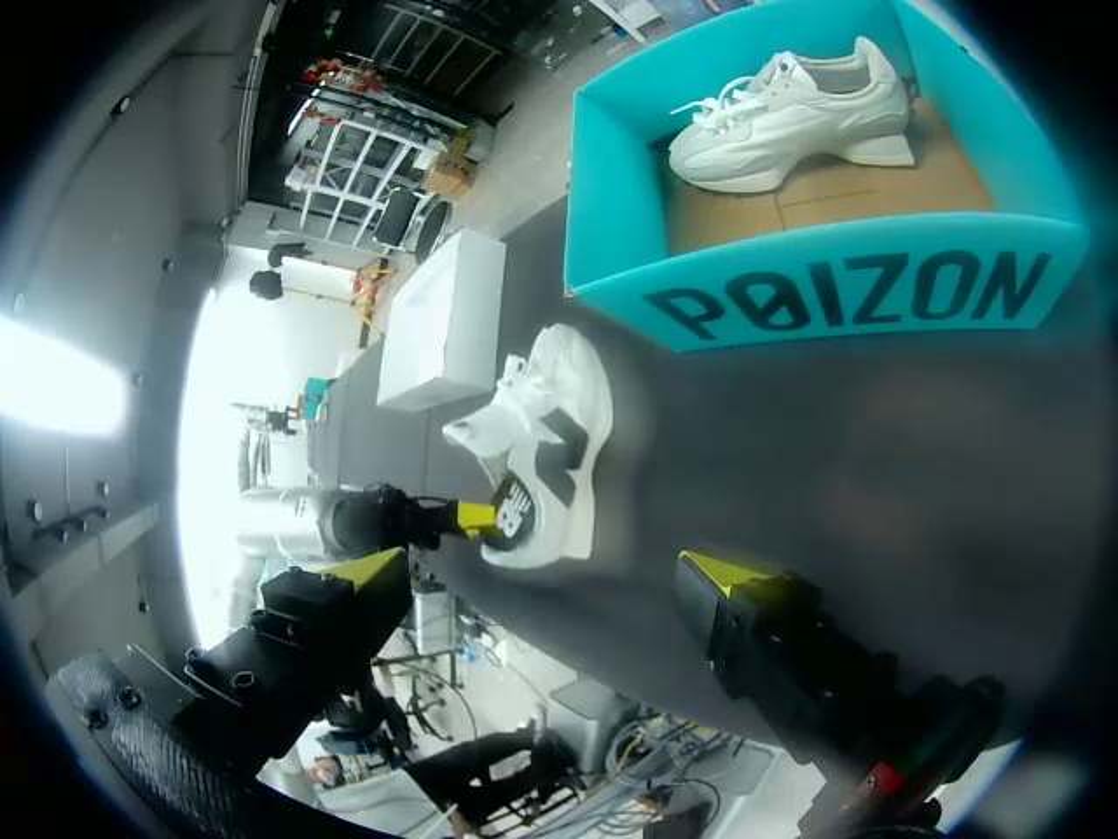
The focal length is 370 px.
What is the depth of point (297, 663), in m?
0.050
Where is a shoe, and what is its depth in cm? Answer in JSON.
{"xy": [537, 437], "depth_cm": 38.5}
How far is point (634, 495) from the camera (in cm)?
38.2
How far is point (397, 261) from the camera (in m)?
4.096
